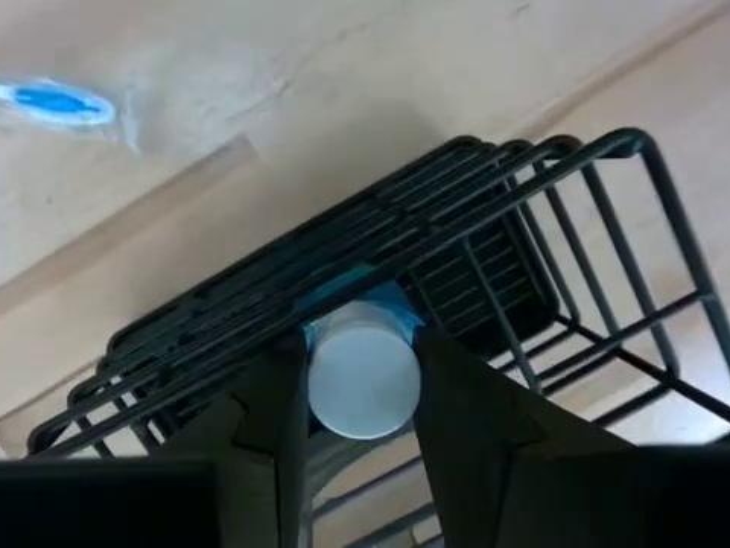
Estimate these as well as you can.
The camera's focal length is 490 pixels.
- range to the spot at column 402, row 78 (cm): 18
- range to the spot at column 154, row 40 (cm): 17
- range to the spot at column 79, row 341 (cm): 19
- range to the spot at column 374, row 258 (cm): 13
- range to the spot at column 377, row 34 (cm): 18
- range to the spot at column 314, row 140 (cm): 19
